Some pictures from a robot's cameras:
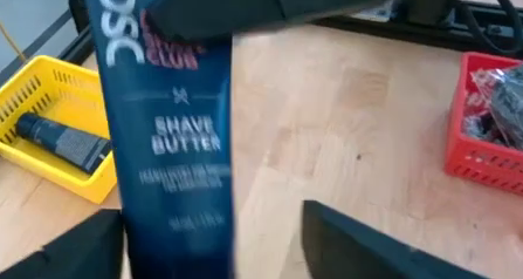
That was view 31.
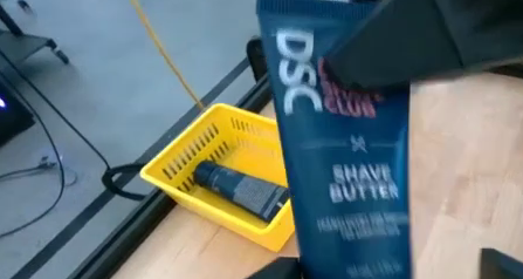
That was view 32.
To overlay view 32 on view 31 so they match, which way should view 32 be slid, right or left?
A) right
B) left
B

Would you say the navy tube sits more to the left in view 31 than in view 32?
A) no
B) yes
B

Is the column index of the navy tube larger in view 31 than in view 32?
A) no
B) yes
A

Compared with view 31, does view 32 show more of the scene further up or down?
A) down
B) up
B

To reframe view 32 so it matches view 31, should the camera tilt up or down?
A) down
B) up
A

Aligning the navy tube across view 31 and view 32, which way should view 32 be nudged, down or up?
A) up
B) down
A

